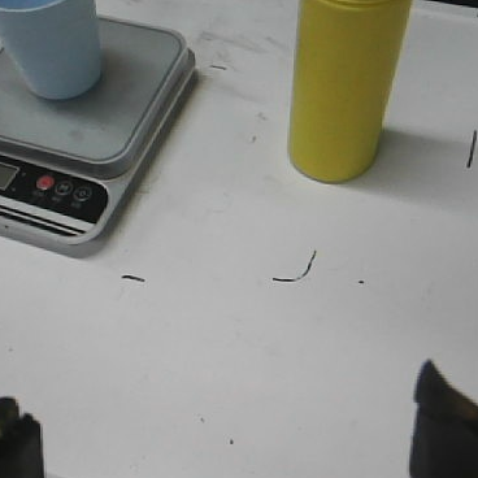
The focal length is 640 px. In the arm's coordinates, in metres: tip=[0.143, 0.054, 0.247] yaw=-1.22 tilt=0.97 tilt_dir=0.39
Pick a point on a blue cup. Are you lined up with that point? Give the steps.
Blue cup: at (50, 34)
Spot straight below the gripper: below the picture
Gap right in the picture ≈ -0.112 m
Gap up in the picture ≈ 0.308 m
Picture right, in the arm's axes = (cos(yaw), sin(yaw)) = (cos(-1.22), sin(-1.22)) = (0.344, -0.939)
Picture up, in the arm's axes = (-sin(yaw), cos(yaw)) = (0.939, 0.344)
Move = gap right · picture right + gap up · picture up = -0.112 · (0.344, -0.939) + 0.308 · (0.939, 0.344) = (0.251, 0.211) m
Goal = tip + move = (0.143, 0.054) + (0.251, 0.211) = (0.394, 0.265) m
Length of the move = √(0.251² + 0.211²) = 0.328 m
Lined up (within 0.02 m)? 0.328 ≥ 0.02, so no
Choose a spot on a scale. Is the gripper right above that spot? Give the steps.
Scale: at (29, 168)
Spot straight below the gripper: below the picture
Gap right in the picture ≈ -0.144 m
Gap up in the picture ≈ 0.272 m
Picture right, in the arm's axes = (cos(yaw), sin(yaw)) = (cos(-1.22), sin(-1.22)) = (0.344, -0.939)
Picture up, in the arm's axes = (-sin(yaw), cos(yaw)) = (0.939, 0.344)
Move = gap right · picture right + gap up · picture up = -0.144 · (0.344, -0.939) + 0.272 · (0.939, 0.344) = (0.206, 0.229) m
Goal = tip + move = (0.143, 0.054) + (0.206, 0.229) = (0.349, 0.283) m
Length of the move = √(0.206² + 0.229²) = 0.308 m
Lined up (within 0.02 m)? 0.308 ≥ 0.02, so no
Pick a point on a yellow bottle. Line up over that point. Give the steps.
Yellow bottle: at (352, 5)
Spot straight below the gripper: below the picture
Gap right in the picture ≈ 0.065 m
Gap up in the picture ≈ 0.257 m
Picture right, in the arm's axes = (cos(yaw), sin(yaw)) = (cos(-1.22), sin(-1.22)) = (0.344, -0.939)
Picture up, in the arm's axes = (-sin(yaw), cos(yaw)) = (0.939, 0.344)
Move = gap right · picture right + gap up · picture up = 0.065 · (0.344, -0.939) + 0.257 · (0.939, 0.344) = (0.264, 0.027) m
Goal = tip + move = (0.143, 0.054) + (0.264, 0.027) = (0.407, 0.081) m
Length of the move = √(0.264² + 0.027²) = 0.265 m
Lined up to begin with (within 0.02 m)? 0.265 ≥ 0.02, so no
